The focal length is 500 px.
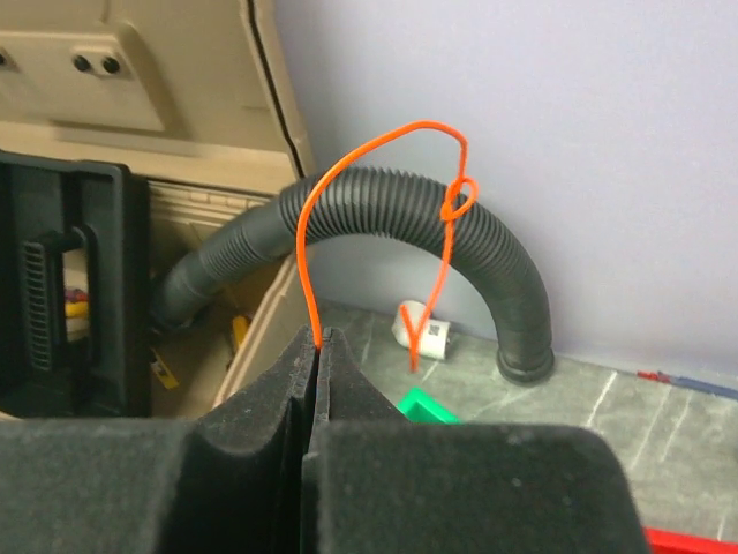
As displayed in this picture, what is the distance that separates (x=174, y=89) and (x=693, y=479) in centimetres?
53.2

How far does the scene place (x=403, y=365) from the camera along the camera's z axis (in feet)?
1.69

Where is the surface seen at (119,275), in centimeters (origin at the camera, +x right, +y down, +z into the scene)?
(-21.0, -0.1, 40.8)

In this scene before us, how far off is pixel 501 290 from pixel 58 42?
0.38 m

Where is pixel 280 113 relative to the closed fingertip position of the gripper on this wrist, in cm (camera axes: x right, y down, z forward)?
(-4.6, -12.9, 18.8)

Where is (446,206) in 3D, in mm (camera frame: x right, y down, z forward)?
(50, -46, 327)

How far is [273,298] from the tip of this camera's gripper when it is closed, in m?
0.23

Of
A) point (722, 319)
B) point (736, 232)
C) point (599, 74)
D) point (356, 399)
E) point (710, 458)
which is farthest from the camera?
point (710, 458)

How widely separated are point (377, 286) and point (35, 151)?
0.38 m

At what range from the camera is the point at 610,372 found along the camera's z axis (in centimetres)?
48.7

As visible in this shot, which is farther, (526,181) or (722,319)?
(722,319)

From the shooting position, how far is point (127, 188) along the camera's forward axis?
392 millimetres

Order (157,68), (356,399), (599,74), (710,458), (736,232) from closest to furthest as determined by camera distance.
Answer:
1. (356,399)
2. (599,74)
3. (736,232)
4. (157,68)
5. (710,458)

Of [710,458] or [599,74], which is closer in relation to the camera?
[599,74]

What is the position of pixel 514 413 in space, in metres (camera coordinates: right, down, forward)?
(0.135, 0.127, 0.474)

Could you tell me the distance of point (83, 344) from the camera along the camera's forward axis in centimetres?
49.0

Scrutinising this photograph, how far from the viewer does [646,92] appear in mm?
281

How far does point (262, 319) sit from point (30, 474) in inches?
13.18

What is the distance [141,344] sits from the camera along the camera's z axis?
0.44 m

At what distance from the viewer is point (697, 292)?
0.40 meters

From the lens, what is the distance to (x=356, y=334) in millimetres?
541

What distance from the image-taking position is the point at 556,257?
412mm

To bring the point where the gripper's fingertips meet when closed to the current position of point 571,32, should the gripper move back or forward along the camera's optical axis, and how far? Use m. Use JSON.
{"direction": "forward", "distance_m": 0.119}

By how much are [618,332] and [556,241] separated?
0.13 m

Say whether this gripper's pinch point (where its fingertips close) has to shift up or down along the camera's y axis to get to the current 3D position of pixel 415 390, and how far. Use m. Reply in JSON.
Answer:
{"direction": "down", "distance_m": 0.076}

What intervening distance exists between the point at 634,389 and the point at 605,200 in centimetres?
21.7

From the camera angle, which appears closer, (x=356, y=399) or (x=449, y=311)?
(x=356, y=399)
